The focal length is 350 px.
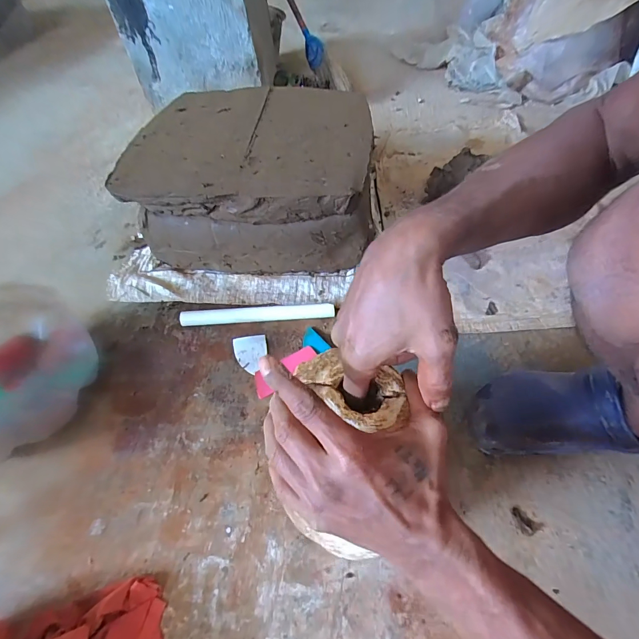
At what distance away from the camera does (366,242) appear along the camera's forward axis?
2.075ft

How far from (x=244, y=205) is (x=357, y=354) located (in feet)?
1.27

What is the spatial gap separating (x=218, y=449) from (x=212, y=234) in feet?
1.16

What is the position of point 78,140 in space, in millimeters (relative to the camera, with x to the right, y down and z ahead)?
(-768, -571, 1131)

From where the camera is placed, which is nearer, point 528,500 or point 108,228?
point 528,500

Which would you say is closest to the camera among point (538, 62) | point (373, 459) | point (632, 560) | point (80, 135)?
point (373, 459)

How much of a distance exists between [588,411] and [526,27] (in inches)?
47.42

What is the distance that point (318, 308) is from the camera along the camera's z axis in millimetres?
619

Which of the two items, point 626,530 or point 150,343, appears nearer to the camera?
point 626,530

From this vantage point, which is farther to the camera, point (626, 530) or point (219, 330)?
point (219, 330)

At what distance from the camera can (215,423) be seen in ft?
1.71

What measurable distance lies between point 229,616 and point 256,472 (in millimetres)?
150

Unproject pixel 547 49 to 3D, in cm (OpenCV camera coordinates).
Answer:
(62.3, -73.8, 97.0)

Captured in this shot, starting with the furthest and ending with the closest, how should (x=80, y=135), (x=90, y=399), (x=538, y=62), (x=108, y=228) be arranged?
(x=80, y=135), (x=538, y=62), (x=108, y=228), (x=90, y=399)

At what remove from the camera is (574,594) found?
1.252ft

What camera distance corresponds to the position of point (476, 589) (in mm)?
217

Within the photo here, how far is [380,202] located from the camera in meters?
0.82

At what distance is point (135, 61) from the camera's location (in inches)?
39.51

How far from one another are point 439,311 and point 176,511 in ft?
1.38

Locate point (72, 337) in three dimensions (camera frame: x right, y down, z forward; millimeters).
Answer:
(-364, 27, 524)

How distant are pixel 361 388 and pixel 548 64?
1.22 meters

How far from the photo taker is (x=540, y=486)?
1.465ft

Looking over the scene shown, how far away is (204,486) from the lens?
469 mm
